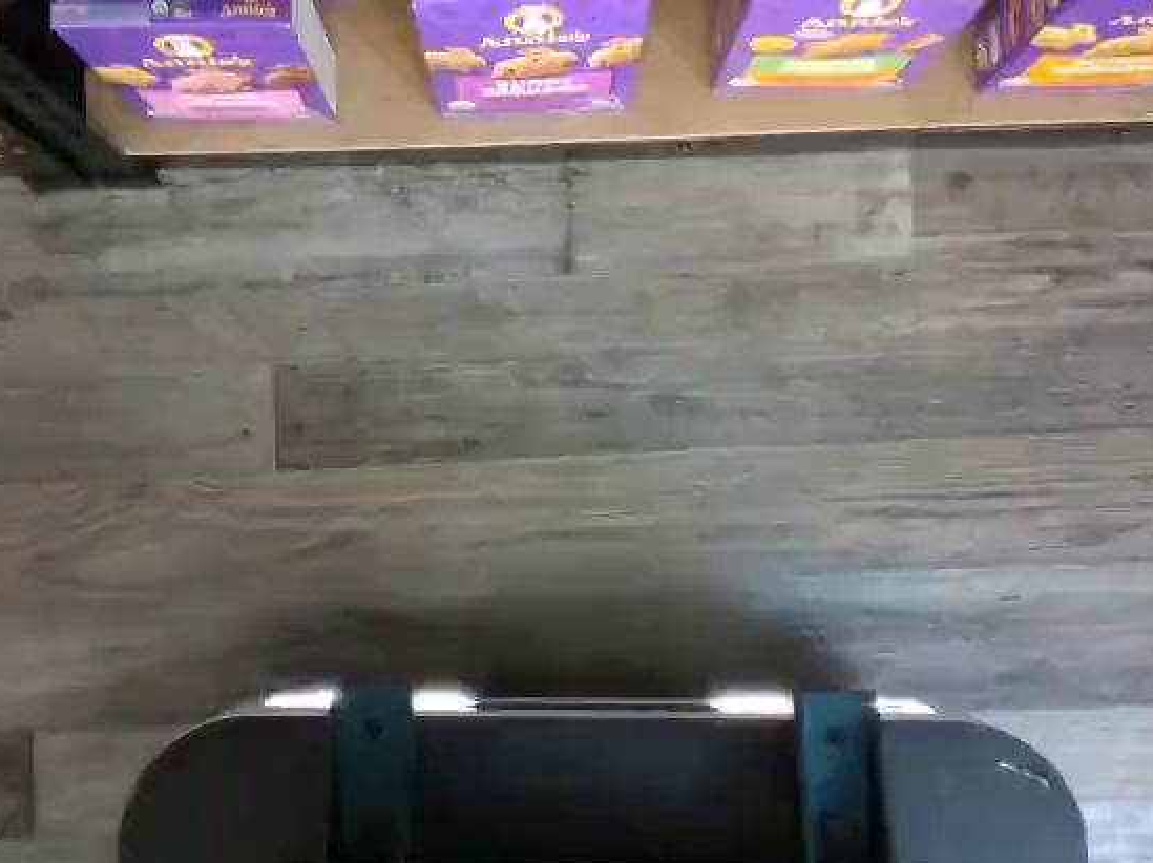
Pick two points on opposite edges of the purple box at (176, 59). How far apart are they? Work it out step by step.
Physical size: about 16.6 cm
Opposite edges: (82, 59), (332, 59)
Size in the image = 332 - 82 = 250 px
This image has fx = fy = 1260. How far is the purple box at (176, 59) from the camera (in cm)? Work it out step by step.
Distance from the camera = focal length * physical size / size in the image = 1260 * 16.6 / 250 = 83.7 cm
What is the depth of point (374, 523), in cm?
99.2
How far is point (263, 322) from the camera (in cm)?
99.6
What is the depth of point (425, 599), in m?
0.99
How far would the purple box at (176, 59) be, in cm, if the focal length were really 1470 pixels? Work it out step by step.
Distance from the camera = focal length * physical size / size in the image = 1470 * 16.6 / 250 = 97.6 cm
